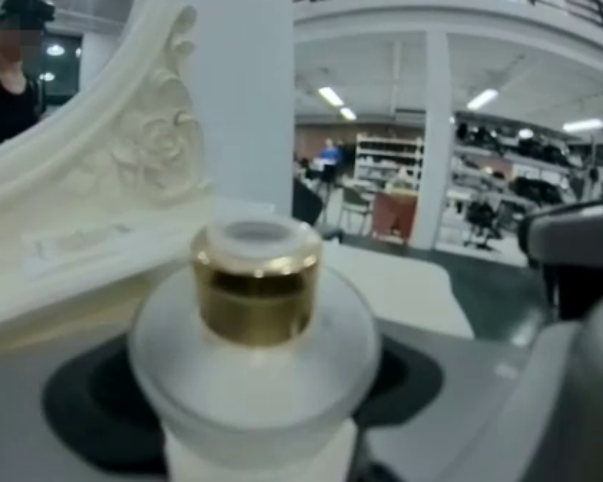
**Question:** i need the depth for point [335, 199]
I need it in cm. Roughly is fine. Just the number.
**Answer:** 382

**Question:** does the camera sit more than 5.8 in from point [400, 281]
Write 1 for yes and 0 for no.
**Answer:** 1

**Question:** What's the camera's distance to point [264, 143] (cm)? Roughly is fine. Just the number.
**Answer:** 58

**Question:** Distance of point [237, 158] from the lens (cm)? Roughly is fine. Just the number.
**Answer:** 47

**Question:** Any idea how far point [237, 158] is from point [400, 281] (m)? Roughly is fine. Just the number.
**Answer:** 0.42

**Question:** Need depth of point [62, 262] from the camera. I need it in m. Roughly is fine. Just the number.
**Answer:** 0.11

